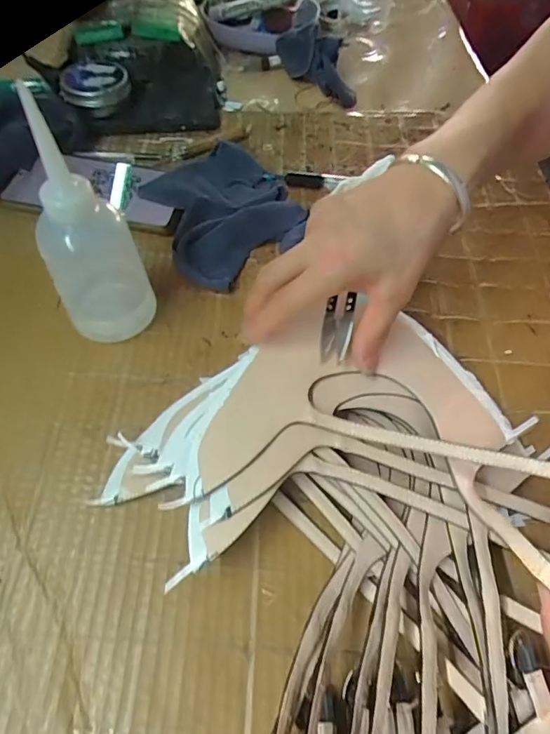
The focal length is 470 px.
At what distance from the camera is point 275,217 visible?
0.417 meters

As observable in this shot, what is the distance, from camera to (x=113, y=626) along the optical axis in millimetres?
266

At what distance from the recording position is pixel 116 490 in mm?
299

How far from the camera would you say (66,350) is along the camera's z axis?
361 mm

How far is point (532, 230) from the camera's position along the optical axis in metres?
0.443

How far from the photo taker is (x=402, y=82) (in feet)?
2.059

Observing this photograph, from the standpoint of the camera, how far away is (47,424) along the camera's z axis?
32.5 cm

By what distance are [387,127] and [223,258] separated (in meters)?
0.259

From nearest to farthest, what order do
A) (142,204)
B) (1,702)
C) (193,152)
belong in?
1. (1,702)
2. (142,204)
3. (193,152)

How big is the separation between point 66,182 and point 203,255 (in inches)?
5.36

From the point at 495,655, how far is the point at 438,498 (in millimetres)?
83

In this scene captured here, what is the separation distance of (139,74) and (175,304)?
30.1cm

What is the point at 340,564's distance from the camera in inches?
11.02

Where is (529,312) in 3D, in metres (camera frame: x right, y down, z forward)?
(0.211, -0.045, 0.392)

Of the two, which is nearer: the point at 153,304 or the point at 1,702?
the point at 1,702

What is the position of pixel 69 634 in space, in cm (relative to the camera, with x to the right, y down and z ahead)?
(-11.5, 14.9, 26.4)

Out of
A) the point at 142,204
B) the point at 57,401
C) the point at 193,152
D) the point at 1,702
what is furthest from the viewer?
the point at 193,152

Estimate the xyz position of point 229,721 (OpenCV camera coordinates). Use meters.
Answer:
(-0.023, 0.184, 0.245)

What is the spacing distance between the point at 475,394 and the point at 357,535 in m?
0.128

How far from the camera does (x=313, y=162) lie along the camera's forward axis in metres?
0.476

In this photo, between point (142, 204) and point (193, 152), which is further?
point (193, 152)
